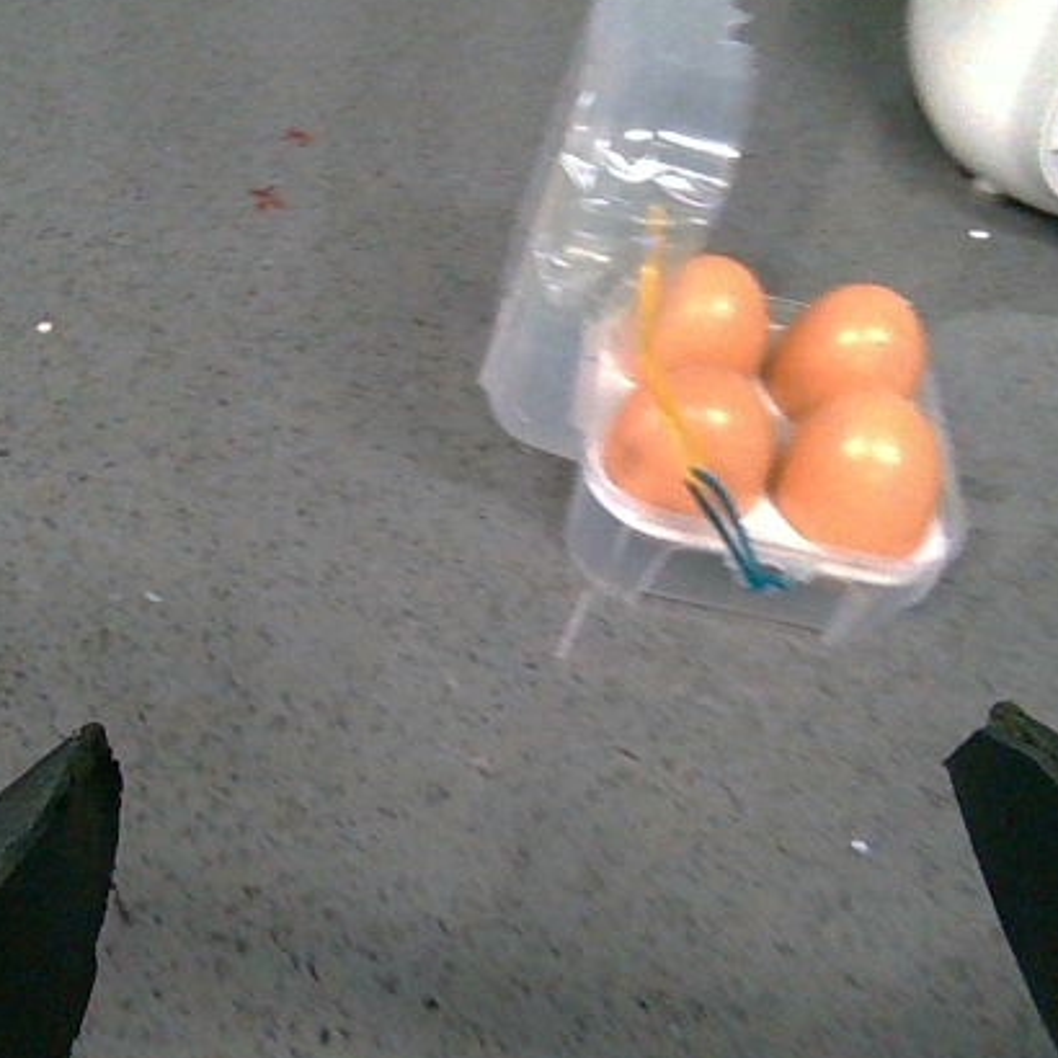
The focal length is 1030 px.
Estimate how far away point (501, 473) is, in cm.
30.7
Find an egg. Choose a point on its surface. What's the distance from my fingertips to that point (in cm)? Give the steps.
Where the fingertips would meet: pixel (527, 751), depth ≈ 10.2 cm
Egg: pixel (860, 473), depth ≈ 25.4 cm
Ahead = object depth - fingertip depth = 25.4 - 10.2 = 15.2 cm
Right of the fingertips ≈ 9.6 cm
Down from the fingertips ≈ -3.7 cm
Distance = sqrt(ahead^2 + right^2 + down^2) = sqrt(15.2^2 + 9.6^2 + (-3.7)^2) = 18.4 cm
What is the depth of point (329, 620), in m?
0.265
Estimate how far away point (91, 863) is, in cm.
9.0
